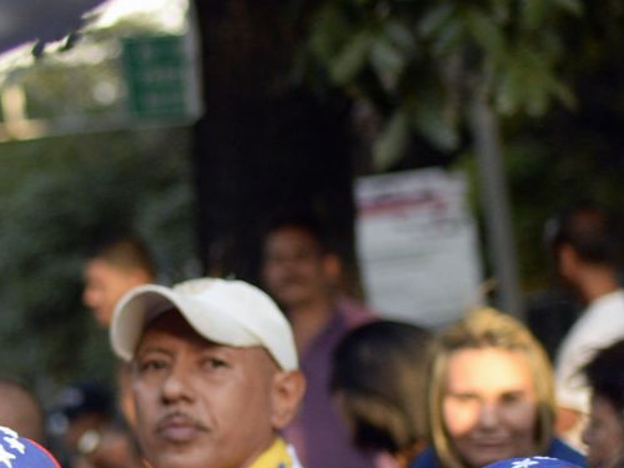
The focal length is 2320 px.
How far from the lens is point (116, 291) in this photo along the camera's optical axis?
25.2 ft

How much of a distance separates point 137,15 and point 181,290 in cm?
2195

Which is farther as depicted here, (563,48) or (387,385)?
(563,48)

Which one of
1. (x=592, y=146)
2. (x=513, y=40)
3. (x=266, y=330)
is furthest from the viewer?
(x=592, y=146)

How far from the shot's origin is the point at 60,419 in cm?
1150

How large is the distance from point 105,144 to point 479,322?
31.7m

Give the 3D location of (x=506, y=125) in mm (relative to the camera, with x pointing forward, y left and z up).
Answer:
(18211, -1470, 833)

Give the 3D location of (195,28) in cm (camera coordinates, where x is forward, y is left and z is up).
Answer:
(937, 47, 83)

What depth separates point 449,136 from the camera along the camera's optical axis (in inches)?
313

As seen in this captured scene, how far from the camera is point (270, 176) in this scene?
9.33 meters

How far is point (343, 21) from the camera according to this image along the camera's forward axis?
26.0ft

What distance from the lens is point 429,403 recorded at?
6.01 meters

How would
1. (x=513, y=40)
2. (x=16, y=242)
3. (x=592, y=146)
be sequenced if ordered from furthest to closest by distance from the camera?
1. (x=16, y=242)
2. (x=592, y=146)
3. (x=513, y=40)

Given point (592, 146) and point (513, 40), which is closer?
point (513, 40)

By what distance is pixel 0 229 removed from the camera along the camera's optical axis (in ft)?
126

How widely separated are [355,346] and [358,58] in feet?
4.73

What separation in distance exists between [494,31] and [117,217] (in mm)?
29133

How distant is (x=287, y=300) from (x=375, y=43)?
37.3 inches

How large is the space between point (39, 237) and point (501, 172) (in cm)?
2322

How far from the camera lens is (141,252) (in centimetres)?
796

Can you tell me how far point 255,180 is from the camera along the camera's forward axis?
9.35m

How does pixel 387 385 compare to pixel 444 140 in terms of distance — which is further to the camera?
pixel 444 140

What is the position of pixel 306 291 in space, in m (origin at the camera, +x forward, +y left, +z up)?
(7.98, 0.02, -0.20)
